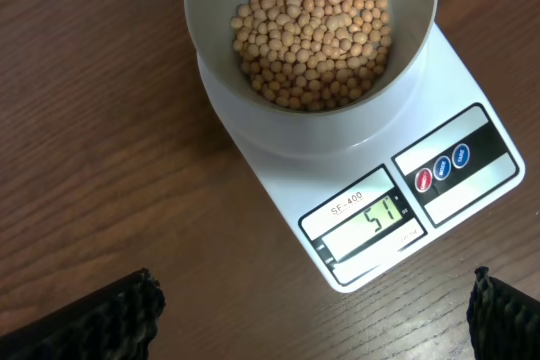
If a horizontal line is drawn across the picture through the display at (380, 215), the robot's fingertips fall below it.
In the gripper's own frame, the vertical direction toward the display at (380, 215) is down.
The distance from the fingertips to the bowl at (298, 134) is 10 centimetres.
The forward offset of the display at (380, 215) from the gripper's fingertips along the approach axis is 11 centimetres.
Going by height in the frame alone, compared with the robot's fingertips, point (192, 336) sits lower.
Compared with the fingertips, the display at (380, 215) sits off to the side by 4 centimetres right.
